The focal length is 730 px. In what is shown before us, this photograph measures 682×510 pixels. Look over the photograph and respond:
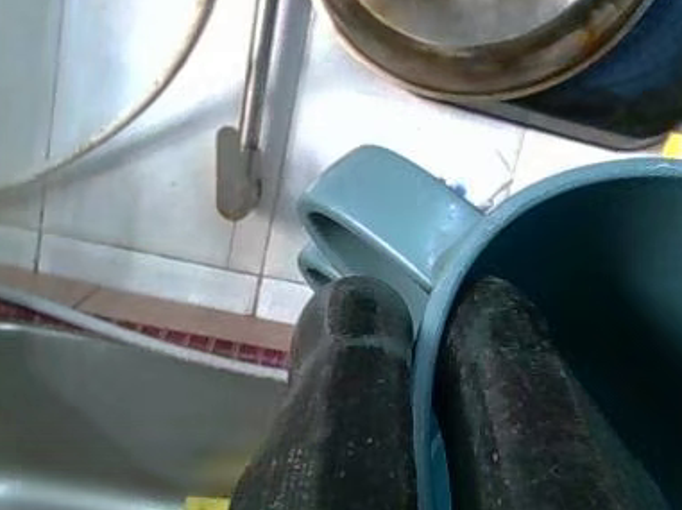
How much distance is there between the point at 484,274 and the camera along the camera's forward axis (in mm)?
88

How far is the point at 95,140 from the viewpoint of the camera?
0.565 m

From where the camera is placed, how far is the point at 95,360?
1.796ft

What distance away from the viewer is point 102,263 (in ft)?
2.033

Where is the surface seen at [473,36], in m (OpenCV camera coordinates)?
(0.092, -0.151, 0.493)

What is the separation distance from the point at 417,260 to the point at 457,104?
51.5 cm

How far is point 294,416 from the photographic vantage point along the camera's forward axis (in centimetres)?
6.1

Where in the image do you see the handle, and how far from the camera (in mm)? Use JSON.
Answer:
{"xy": [369, 219], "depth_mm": 91}

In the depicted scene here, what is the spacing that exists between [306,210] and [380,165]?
1.3cm

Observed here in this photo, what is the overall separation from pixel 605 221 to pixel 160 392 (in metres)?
0.506

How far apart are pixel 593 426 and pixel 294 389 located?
0.027m

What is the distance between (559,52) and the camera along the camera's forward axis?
0.506 meters

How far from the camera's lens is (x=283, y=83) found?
1.890 feet

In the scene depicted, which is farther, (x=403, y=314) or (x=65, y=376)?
(x=65, y=376)

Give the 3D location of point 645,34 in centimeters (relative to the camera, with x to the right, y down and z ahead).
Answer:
(22.1, -16.0, 51.0)

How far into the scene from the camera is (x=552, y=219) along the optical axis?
87 mm

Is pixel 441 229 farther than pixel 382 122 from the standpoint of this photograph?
No

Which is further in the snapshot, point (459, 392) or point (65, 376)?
point (65, 376)
